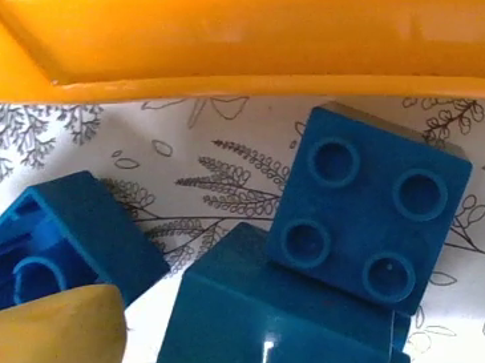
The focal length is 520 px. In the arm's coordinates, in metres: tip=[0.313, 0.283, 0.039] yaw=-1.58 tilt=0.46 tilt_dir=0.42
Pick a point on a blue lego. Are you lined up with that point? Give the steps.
Blue lego: at (371, 198)
Going straight down, the gripper lands at: (326, 306)
Offset right in the image ≈ 0.008 m
Offset up in the image ≈ 0.019 m
Image right, in the arm's axes = (cos(yaw), sin(yaw)) = (cos(-1.58), sin(-1.58)) = (-0.009, -1.000)
Image up, in the arm's axes = (-sin(yaw), cos(yaw)) = (1.000, -0.009)
Move = offset right × image right + offset up × image up = 0.008 × (-0.009, -1.000) + 0.019 × (1.000, -0.009) = (0.019, -0.008) m
New position = tip + move = (0.313, 0.283) + (0.019, -0.008) = (0.332, 0.275) m
Distance to move = √(0.019² + (-0.008)²) = 0.021 m
Lined up (within 0.02 m)? 0.021 ≥ 0.02, so no
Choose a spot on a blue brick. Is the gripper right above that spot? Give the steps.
Blue brick: at (267, 349)
Going straight down, the gripper lands at: (326, 306)
Offset right in the image ≈ -0.009 m
Offset up in the image ≈ -0.005 m
Image right, in the arm's axes = (cos(yaw), sin(yaw)) = (cos(-1.58), sin(-1.58)) = (-0.009, -1.000)
Image up, in the arm's axes = (-sin(yaw), cos(yaw)) = (1.000, -0.009)
Move = offset right × image right + offset up × image up = -0.009 × (-0.009, -1.000) + (-0.005) × (1.000, -0.009) = (-0.005, 0.009) m
New position = tip + move = (0.313, 0.283) + (-0.005, 0.009) = (0.308, 0.292) m
Distance to move = √((-0.005)² + 0.009²) = 0.010 m
Lined up (within 0.02 m)? 0.010 < 0.02, so yes
